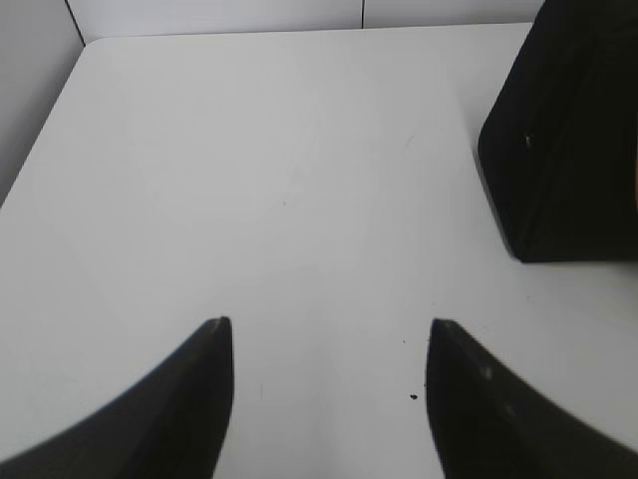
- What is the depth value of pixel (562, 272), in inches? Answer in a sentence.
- The z-distance from the camera to pixel (562, 272) is 17 inches.
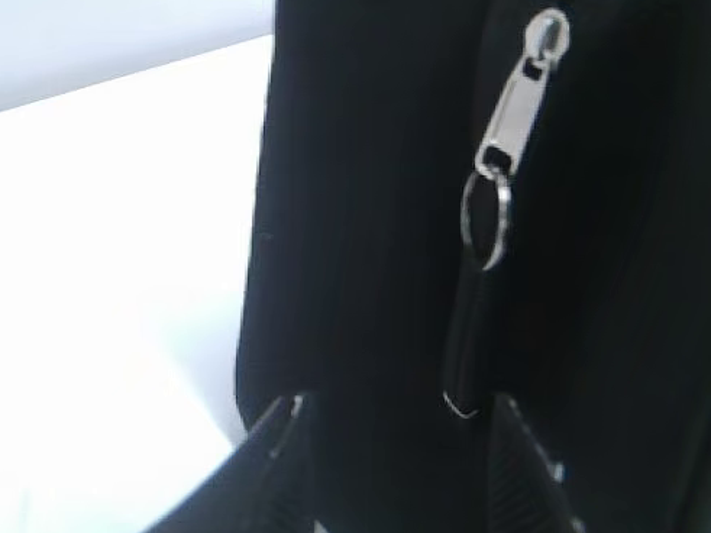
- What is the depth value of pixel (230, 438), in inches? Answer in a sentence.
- The z-distance from the camera to pixel (230, 438) is 10 inches.
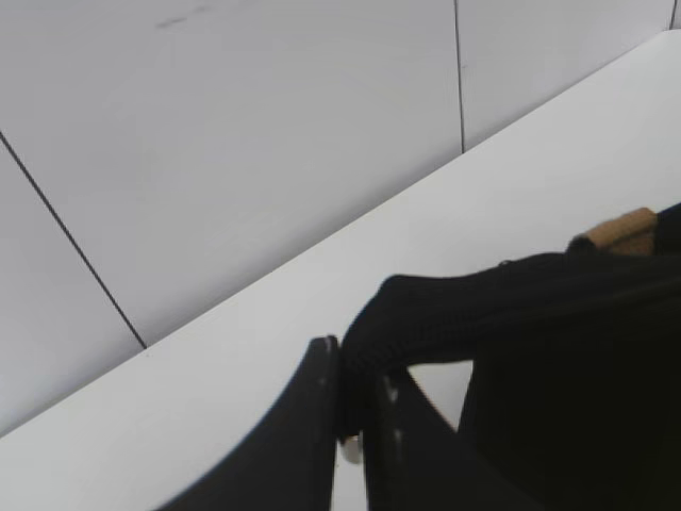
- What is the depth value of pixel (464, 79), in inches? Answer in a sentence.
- The z-distance from the camera to pixel (464, 79) is 23 inches.
